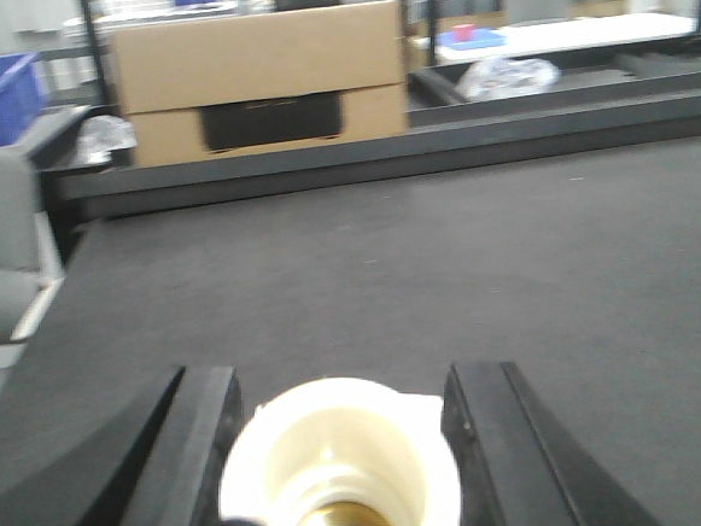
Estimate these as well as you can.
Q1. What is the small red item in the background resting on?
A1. A blue tray

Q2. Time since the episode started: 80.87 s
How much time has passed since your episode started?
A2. 80.87 seconds

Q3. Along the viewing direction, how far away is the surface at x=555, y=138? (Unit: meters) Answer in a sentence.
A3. The surface at x=555, y=138 sits about 1.07 metres away.

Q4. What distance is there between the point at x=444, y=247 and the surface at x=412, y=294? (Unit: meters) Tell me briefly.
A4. Looks like 0.13 metres.

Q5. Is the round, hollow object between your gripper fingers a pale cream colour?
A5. Yes, the round hollow object between my fingers is pale cream.

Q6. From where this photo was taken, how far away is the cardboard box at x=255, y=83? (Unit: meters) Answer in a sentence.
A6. The depth is 0.97 metres.

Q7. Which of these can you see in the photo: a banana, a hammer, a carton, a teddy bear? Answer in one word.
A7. Carton

